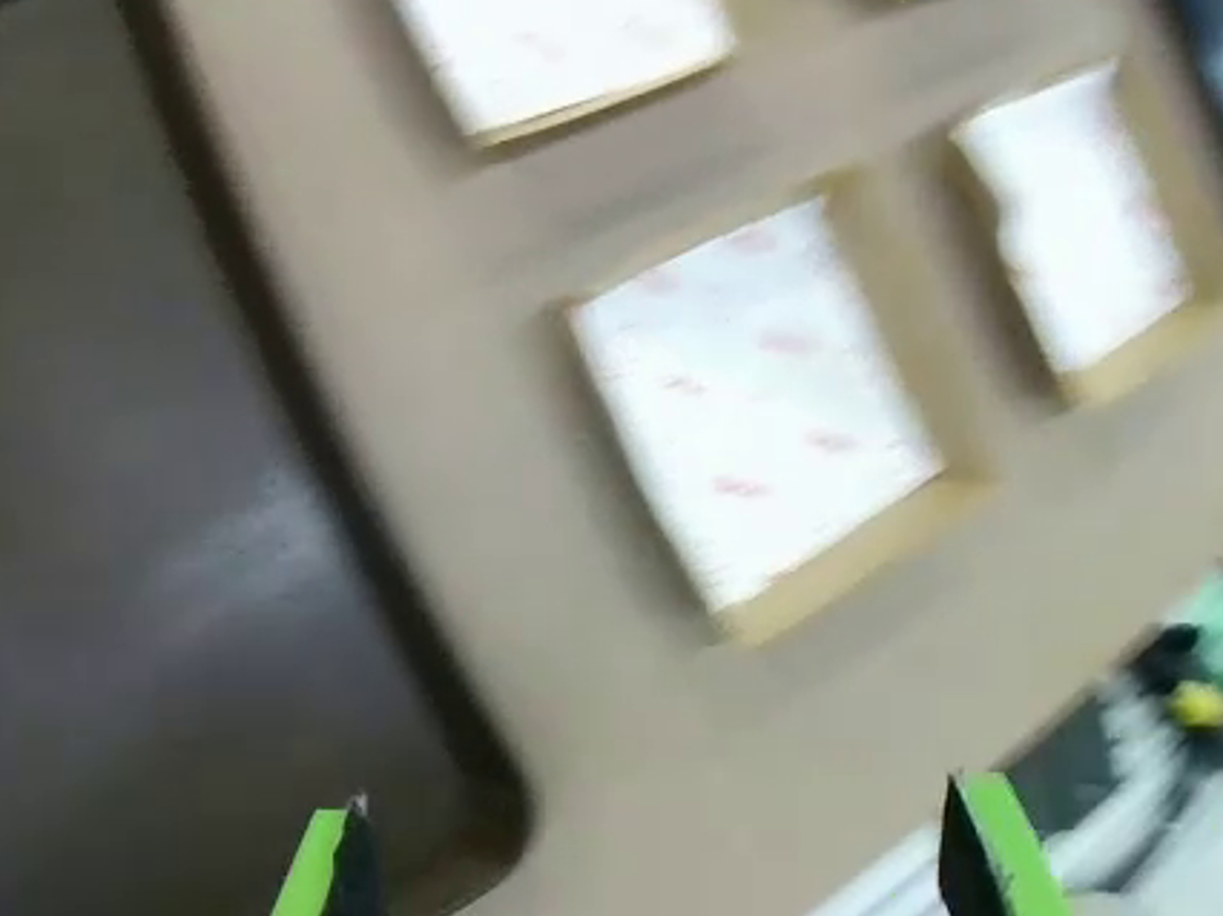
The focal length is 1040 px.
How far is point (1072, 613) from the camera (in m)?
0.48
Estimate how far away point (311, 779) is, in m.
0.34
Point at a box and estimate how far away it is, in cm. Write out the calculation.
Position in the image: (799, 446)
Edge pixels: (705, 237), (873, 573)
Span in the image = √((873 − 705)² + (573 − 237)²) = 376 px
Actual span ≈ 15.1 cm
Distance from the camera = focal length × actual span / span in the image = 1040 × 15.1 / 376 = 41.8 cm
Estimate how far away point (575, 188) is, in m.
0.39
